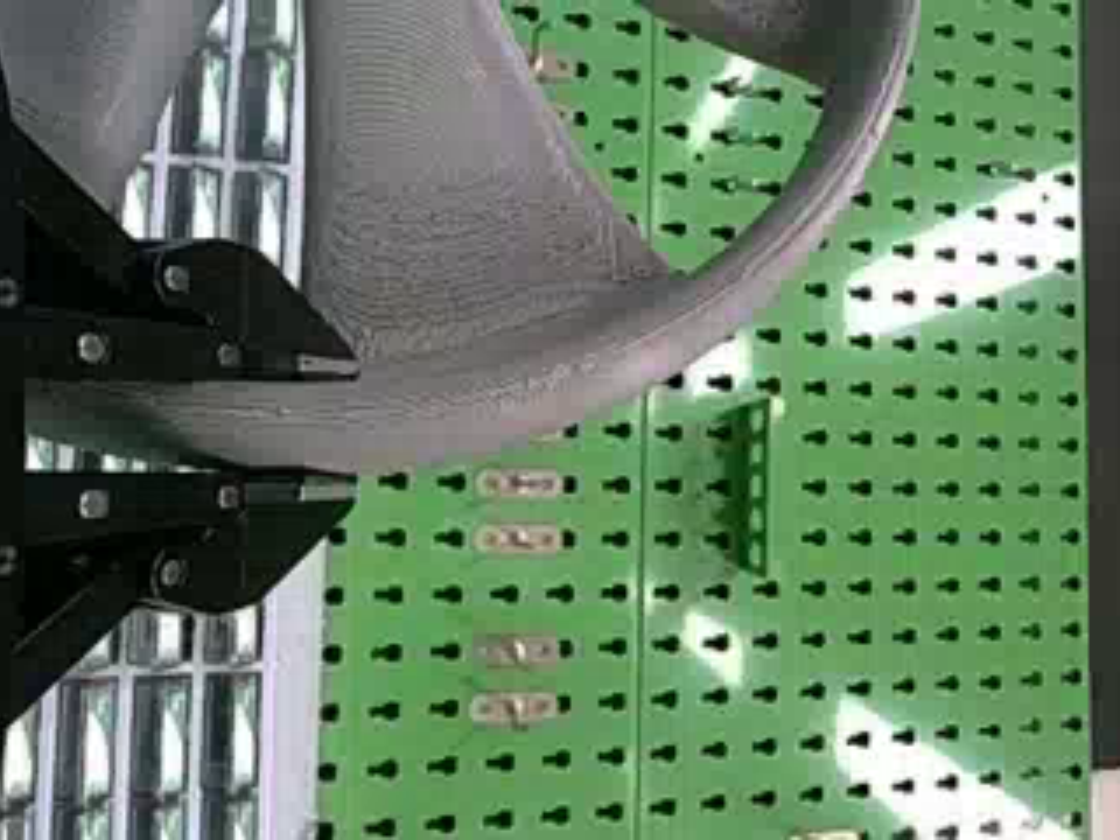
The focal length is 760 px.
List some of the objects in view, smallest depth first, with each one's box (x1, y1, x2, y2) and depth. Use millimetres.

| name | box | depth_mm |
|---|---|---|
| metal pegboard hook | [528, 21, 578, 84] | 717 |
| green pegboard | [322, 0, 1088, 840] | 748 |

